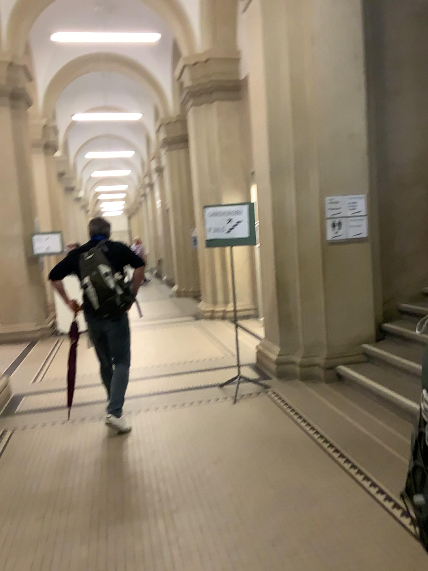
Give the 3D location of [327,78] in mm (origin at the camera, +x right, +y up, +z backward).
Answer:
(1079, 1967, -4535)

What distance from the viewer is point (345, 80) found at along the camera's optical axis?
14.9ft

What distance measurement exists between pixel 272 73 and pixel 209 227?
1.75 metres

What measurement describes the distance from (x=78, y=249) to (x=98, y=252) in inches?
7.3

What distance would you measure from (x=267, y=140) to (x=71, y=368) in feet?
9.77

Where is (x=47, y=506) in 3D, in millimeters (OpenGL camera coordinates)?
(-987, -1307, -2785)

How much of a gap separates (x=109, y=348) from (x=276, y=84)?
9.99 ft

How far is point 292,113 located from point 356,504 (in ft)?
11.7

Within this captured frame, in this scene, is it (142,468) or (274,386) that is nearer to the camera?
(142,468)

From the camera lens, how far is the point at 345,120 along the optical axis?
15.1 ft

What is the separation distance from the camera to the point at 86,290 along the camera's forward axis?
376 cm

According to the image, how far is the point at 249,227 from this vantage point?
14.3 ft

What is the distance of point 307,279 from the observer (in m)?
4.79

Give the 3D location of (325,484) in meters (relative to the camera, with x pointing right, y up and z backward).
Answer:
(0.65, -1.18, -2.80)

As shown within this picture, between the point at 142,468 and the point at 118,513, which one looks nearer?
the point at 118,513

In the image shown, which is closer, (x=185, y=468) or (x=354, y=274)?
(x=185, y=468)

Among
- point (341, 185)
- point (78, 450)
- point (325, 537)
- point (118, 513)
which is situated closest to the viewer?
point (325, 537)

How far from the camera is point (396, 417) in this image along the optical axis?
3.63 m

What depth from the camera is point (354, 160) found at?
4680 millimetres

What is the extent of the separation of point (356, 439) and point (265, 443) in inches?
25.5

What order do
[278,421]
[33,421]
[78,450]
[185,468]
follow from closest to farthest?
[185,468], [78,450], [278,421], [33,421]

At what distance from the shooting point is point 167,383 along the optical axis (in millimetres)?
4957

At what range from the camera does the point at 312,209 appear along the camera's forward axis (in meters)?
4.66
